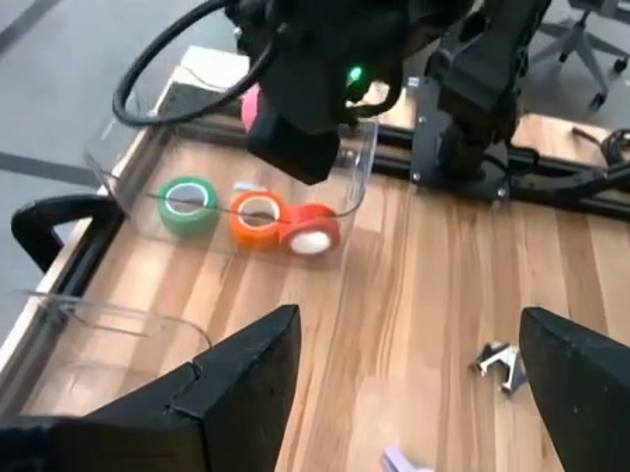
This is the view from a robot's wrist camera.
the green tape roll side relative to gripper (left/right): Left.
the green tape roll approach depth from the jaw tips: 361 millimeters.
